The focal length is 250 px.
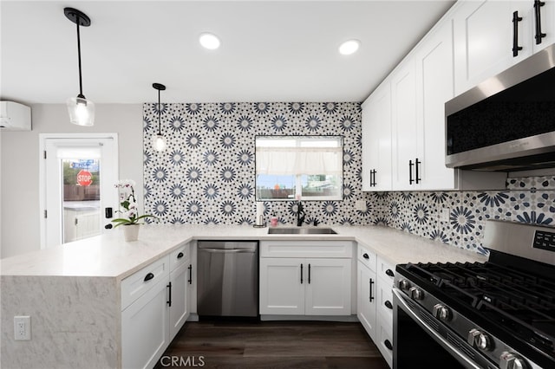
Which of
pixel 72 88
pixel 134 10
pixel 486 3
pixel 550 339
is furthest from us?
pixel 72 88

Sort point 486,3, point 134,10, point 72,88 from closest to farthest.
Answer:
point 486,3
point 134,10
point 72,88

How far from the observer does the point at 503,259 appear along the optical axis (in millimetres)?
1351

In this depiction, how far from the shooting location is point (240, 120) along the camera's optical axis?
3135 millimetres

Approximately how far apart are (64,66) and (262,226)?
8.02 ft

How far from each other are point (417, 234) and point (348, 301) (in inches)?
36.8

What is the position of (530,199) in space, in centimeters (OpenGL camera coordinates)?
(137, -8, -133)

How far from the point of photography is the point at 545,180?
1262 millimetres

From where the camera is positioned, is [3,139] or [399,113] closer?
[399,113]

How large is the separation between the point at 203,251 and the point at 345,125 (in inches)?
88.0

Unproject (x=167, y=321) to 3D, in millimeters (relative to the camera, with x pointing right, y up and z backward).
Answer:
(-873, -1094, -1956)

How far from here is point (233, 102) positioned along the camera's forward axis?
3121 millimetres

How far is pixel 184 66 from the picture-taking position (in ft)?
7.14

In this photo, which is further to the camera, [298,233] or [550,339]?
[298,233]

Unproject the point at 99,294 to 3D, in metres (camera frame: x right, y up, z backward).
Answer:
(-0.92, -0.57, -1.27)

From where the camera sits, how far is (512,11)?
105 cm

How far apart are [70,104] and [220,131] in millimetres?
1685

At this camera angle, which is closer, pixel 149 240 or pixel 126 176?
pixel 149 240

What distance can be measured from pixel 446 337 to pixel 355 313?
63.2 inches

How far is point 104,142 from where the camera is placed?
315 cm

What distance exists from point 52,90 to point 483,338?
4.02 m

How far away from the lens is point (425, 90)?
167cm

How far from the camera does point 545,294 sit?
0.92m
